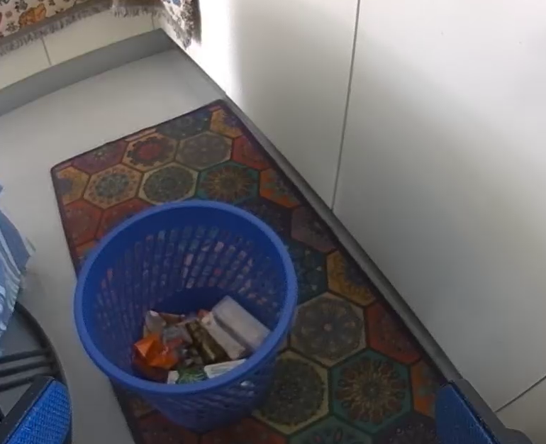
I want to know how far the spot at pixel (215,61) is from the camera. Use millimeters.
Maybe 942 millimeters.

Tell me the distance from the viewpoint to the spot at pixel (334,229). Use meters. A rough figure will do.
Looks like 0.83 meters.

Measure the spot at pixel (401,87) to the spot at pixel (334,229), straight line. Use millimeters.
About 413 millimeters apart.

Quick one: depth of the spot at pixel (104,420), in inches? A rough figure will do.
I'd estimate 24 inches.

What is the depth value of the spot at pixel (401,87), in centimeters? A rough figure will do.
It's 46 centimeters away.

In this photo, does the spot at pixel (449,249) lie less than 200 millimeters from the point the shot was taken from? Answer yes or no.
No.

